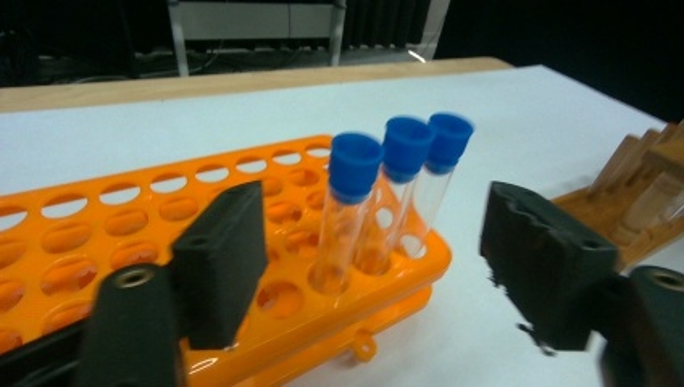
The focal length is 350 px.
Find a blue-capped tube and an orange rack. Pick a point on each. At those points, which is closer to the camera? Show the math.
Blue-capped tube: pixel (357, 149), depth ≈ 10.8 cm
Orange rack: pixel (94, 226), depth ≈ 15.4 cm
Comparison: 10.8 < 15.4
Answer: blue-capped tube
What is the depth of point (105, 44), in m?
1.386
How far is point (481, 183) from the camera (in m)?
0.308
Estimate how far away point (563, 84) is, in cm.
54.6
